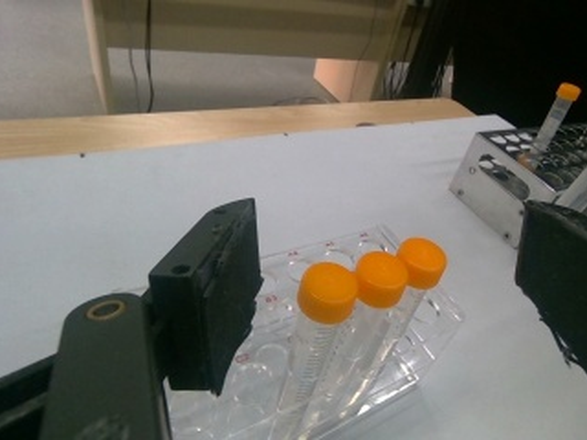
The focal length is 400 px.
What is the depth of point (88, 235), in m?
0.282
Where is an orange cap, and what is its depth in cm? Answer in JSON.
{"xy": [327, 283], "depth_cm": 14.1}
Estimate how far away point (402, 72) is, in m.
1.868
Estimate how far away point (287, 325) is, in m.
0.185
